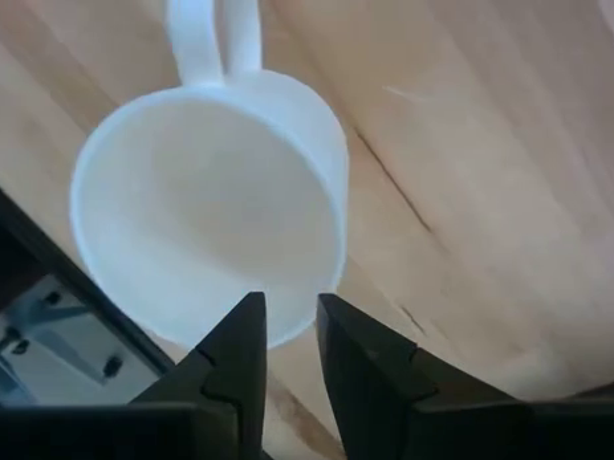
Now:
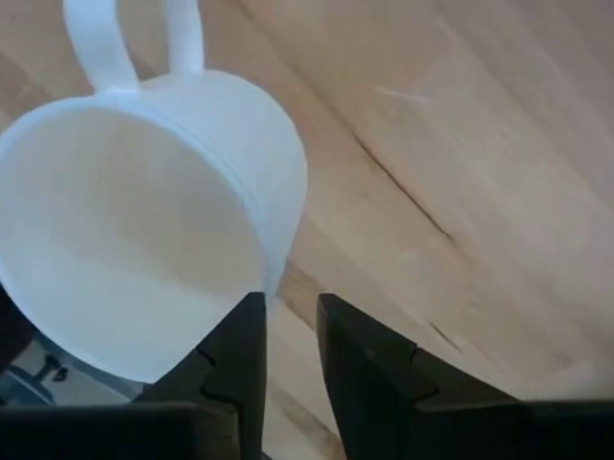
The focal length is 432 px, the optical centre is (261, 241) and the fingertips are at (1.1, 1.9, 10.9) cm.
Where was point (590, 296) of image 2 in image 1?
[545, 292]
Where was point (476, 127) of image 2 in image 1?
[463, 130]
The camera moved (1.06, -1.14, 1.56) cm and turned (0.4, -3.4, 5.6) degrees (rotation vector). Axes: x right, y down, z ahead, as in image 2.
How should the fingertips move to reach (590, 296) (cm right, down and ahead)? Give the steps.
Same point in image 1: (545, 292)
Lens distortion: small
Corrected for the turn = (545, 292) rotated by (-0.4, 3.4, -5.6) degrees = (587, 267)
Disparity in y = 267 - 296 = -29 px
Pixels from centre = 267 - 241 = 26 px
Depth = (focal length * move down - pixels from centre * move ahead) / disparity = (432 * (-1.14) - 26 * 1.56) / (-29) = (-492.48 - 40.56) / (-29) = -533.04 / (-29) = 18.4 cm
Right of the camera ≈ 14.3 cm
Down from the camera ≈ 2.4 cm
Offset = (right, down, depth) - fingertips = (14.3, 2.4, 18.4) - (1.1, 1.9, 10.9) = (13.2, 0.5, 7.5) cm
Would the fingertips close on that exact spot? no
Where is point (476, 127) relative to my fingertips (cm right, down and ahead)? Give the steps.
Same point in image 1: (463, 130)
Lens distortion: small
Corrected for the turn = (463, 130) rotated by (-0.4, 3.4, -5.6) degrees = (483, 109)
Disparity in y = 109 - 127 = -18 px
Pixels from centre = 109 - 241 = -132 px
Depth = (focal length * move down - pixels from centre * move ahead) / disparity = (432 * (-1.14) - (-132) * 1.56) / (-18) = (-492.48 - (-205.92)) / (-18) = -286.56 / (-18) = 15.9 cm
Right of the camera = (x - centre x) * depth / focal length = (476 - 261) * 15.9 / 432 = 7.9 cm
Down from the camera = (y - centre y) * depth / focal length = (127 - 241) * 15.9 / 432 = -4.2 cm
Offset = (right, down, depth) - fingertips = (7.9, -4.2, 15.9) - (1.1, 1.9, 10.9) = (6.8, -6.1, 5.0) cm
Would the fingertips close on that exact spot? no
